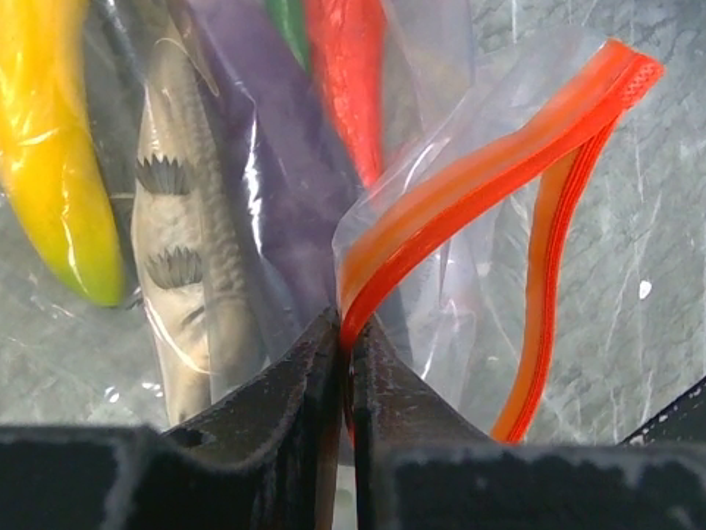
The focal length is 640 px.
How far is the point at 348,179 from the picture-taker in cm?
23.3

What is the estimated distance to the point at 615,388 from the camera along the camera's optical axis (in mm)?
350

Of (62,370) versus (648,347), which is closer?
(62,370)

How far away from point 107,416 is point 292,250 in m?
0.106

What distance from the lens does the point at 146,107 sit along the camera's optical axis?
0.231 m

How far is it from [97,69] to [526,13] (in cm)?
19.9

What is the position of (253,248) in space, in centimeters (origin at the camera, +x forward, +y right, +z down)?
(22.7, -3.5, -0.6)

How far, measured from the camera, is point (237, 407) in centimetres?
8.9

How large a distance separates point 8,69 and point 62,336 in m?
0.103

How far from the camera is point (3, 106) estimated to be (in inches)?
7.85

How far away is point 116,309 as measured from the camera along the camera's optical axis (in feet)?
0.834

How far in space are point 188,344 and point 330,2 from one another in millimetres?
137

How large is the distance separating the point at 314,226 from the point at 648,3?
237mm

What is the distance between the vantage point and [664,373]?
36.2cm

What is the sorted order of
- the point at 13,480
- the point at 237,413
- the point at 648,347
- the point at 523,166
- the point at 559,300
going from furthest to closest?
1. the point at 648,347
2. the point at 559,300
3. the point at 523,166
4. the point at 237,413
5. the point at 13,480

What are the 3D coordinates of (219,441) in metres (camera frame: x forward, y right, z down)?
(0.076, -0.016, 0.021)

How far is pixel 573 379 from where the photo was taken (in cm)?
33.9

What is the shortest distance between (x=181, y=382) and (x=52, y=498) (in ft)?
0.711

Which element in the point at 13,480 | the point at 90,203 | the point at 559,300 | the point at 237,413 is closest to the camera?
the point at 13,480

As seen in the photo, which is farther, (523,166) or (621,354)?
(621,354)

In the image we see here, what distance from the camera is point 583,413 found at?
344 millimetres

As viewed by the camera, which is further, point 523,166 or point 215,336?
point 215,336

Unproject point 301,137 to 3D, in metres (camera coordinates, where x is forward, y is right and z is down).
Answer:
(0.226, -0.018, -0.046)
